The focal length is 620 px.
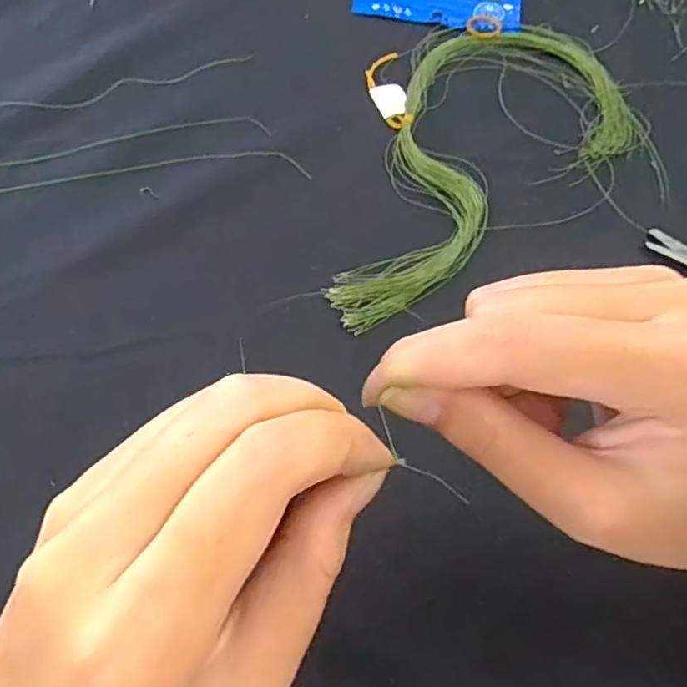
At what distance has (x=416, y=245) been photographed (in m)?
0.303

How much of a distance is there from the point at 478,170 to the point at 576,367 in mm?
211

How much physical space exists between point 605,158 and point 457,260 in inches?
4.34

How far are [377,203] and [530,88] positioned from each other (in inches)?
4.92

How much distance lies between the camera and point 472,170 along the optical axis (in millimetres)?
327

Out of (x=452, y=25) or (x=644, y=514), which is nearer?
(x=644, y=514)

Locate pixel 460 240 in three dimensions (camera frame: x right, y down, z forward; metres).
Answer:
(0.055, -0.051, 0.305)

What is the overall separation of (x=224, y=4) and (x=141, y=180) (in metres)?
0.134

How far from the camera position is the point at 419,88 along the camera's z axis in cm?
34.0

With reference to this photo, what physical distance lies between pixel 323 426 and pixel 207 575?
0.120ft

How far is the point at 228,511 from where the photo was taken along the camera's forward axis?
0.366 ft

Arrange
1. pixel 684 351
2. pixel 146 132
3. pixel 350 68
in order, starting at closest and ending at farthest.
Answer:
pixel 684 351
pixel 146 132
pixel 350 68

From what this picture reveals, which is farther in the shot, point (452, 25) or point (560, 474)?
point (452, 25)

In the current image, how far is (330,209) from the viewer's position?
30.5cm

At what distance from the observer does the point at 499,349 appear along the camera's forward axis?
0.142 meters

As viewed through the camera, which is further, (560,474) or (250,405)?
(560,474)

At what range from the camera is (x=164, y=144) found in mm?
306

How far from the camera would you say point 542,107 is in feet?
1.154

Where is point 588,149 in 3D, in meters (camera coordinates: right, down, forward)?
(0.130, -0.106, 0.341)

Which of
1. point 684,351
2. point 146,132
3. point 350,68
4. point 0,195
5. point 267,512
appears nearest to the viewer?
point 267,512

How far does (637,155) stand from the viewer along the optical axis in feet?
1.129

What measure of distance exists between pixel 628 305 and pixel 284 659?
0.372 feet

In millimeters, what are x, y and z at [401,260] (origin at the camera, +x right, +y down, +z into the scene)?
(26, -41, 295)
